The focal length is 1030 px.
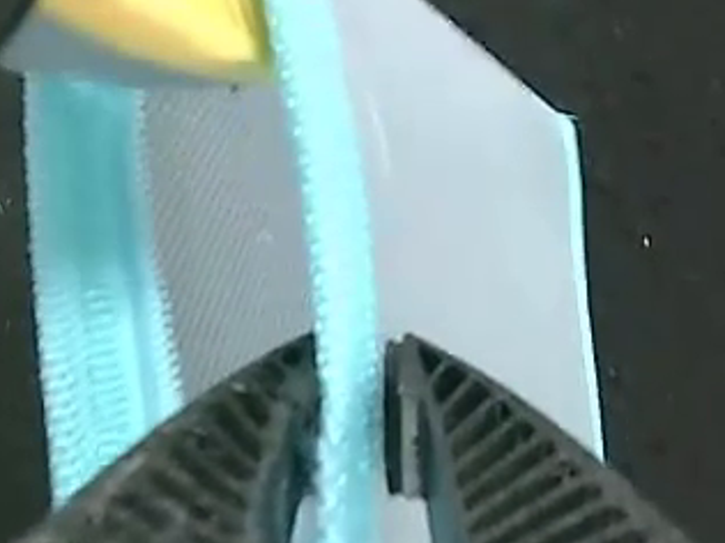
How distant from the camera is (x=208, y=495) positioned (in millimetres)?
105

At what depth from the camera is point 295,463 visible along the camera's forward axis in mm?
121

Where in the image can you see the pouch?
(449, 210)

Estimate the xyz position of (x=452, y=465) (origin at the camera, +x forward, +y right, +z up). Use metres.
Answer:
(0.112, 0.010, -0.021)

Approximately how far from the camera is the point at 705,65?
32.5 cm

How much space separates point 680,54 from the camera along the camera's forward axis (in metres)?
0.324

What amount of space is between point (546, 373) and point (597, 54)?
10.7 centimetres

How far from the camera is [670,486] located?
300 mm

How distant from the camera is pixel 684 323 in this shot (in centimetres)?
30.9

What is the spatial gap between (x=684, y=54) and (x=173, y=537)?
27.2cm

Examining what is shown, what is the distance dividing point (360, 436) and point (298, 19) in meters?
0.056

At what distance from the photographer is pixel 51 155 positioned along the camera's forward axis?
17.7 centimetres

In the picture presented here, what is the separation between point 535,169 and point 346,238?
6.49 inches

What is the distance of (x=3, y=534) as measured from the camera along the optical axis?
0.263 metres

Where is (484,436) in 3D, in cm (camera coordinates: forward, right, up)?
(11.8, 1.4, -1.9)
